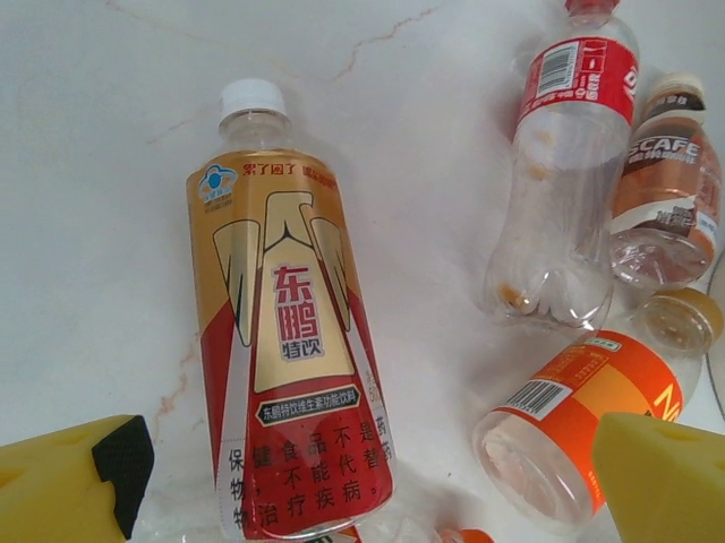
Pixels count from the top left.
When point 39,261 and point 350,196 are compared by distance to the camera, the closer is point 39,261.
Taking depth into account, point 509,31 and point 320,459 are 30.2 centimetres apart.
Point 509,31 lies at roughly 30.6 centimetres from the camera.
